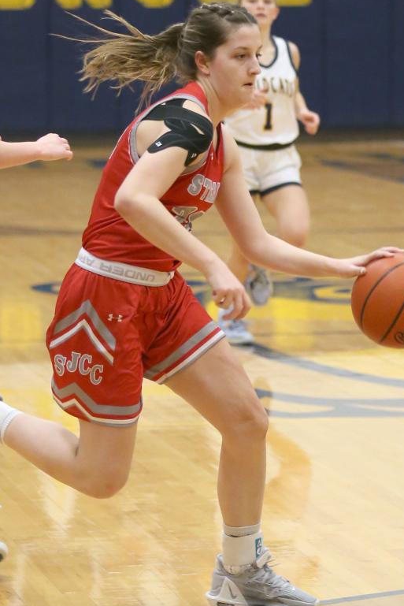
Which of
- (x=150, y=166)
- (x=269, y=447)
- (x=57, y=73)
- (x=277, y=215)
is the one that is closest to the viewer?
(x=150, y=166)

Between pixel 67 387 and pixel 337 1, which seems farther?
pixel 337 1

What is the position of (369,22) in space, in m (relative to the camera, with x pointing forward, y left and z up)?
(33.18, -1.69, 2.82)

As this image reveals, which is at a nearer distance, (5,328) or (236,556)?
(236,556)

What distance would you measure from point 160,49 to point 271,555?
1.50m

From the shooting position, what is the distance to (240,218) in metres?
8.94

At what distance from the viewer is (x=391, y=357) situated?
614 inches

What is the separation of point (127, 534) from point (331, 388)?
164 inches

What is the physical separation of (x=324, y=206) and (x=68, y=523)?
50.9ft

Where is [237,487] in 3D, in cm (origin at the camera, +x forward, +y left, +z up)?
(877, -9, -49)

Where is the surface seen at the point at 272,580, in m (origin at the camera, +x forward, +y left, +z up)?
(8.83, -0.19, -0.74)

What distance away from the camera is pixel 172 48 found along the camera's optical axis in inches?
345

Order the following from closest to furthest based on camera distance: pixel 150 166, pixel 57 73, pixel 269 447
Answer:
pixel 150 166 → pixel 269 447 → pixel 57 73

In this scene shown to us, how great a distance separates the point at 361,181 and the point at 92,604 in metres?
20.2

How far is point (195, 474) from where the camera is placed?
1176 centimetres

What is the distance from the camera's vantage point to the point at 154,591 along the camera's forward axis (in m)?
9.21

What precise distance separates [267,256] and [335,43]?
2431 centimetres

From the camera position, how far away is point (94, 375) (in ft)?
27.6

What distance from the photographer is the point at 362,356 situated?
15.6 metres

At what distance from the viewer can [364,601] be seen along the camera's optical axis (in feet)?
29.5

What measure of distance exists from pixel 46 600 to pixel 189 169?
1.43m

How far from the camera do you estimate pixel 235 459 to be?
868 cm

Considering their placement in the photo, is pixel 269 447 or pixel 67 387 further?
pixel 269 447
